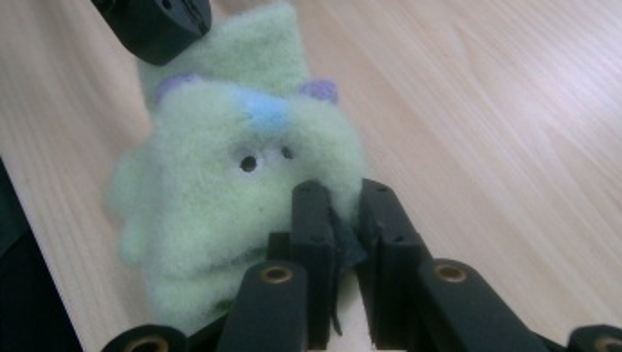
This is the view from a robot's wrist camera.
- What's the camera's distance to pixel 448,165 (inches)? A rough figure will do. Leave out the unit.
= 8
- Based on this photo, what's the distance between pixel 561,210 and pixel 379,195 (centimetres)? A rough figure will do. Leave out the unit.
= 16
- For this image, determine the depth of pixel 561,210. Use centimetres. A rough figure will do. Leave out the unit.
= 21
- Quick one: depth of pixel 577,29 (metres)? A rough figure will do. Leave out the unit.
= 0.27
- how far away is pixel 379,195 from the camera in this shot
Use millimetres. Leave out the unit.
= 95
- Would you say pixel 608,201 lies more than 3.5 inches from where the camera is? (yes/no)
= yes
